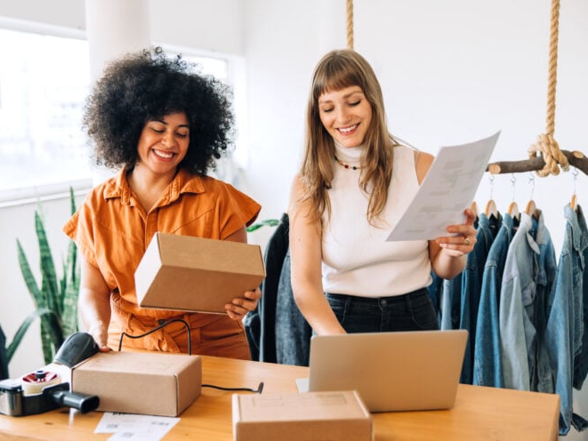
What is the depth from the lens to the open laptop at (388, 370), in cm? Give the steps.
Edge pixels: (308, 375), (461, 369)
Physical size parallel to the image plane ≈ 30.4 cm
Size in the image = √((461 - 308)² + (375 - 369)²) = 153 px
Focal length ≈ 680 px
Depth = focal length × physical size / size in the image = 680 × 30.4 / 153 = 135.1 cm
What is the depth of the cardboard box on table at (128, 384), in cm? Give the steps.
Edge pixels: (70, 379), (201, 388)
Physical size parallel to the image plane ≈ 27.8 cm
Size in the image = √((201 - 70)² + (388 - 379)²) = 131 px
Depth = focal length × physical size / size in the image = 680 × 27.8 / 131 = 144.3 cm
